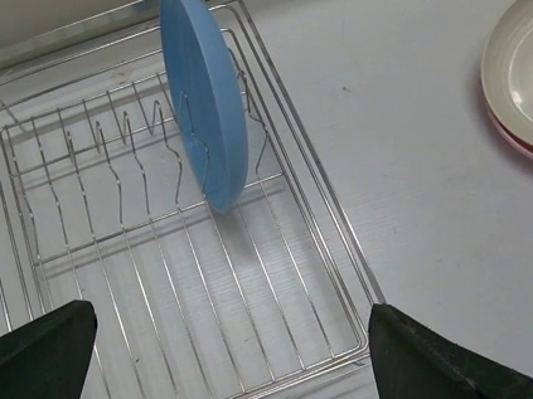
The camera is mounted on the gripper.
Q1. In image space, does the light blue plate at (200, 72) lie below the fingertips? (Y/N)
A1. N.

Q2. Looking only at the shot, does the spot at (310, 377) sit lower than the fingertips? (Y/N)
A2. Y.

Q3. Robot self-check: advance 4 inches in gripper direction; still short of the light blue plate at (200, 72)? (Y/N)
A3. Y

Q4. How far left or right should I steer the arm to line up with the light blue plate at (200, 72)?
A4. About 3.0 centimeters to the left.

